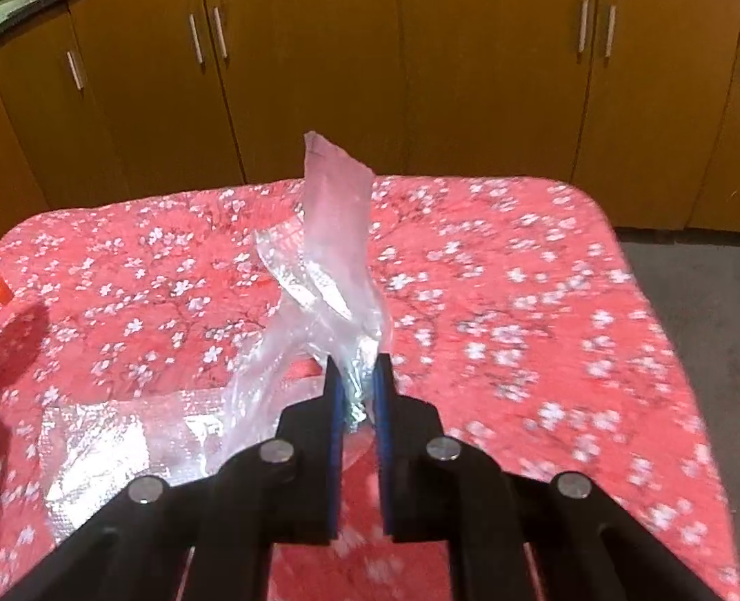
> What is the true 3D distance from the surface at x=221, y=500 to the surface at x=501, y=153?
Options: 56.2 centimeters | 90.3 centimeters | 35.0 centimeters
90.3 centimeters
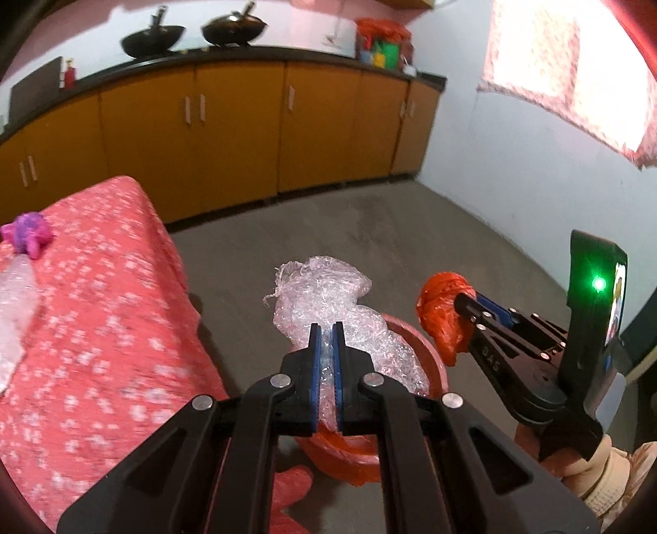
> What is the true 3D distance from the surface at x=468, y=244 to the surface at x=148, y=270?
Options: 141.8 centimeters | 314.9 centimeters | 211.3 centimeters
141.8 centimeters
